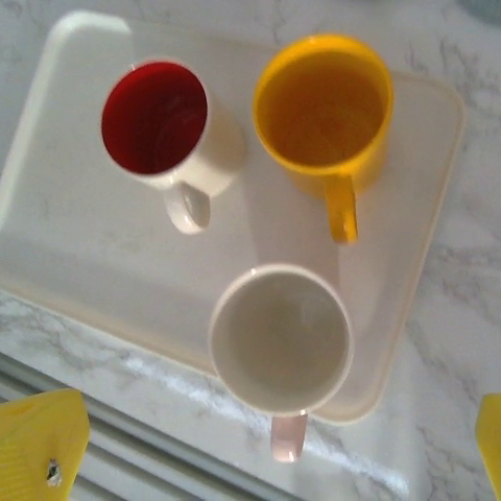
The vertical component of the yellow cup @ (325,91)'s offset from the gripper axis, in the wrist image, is 6 cm up.
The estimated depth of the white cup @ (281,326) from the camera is 31 cm.
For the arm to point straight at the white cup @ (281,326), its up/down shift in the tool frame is 11 cm down.
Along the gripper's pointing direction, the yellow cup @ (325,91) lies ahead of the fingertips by 24 cm.
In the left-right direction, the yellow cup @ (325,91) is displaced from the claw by 3 cm right.
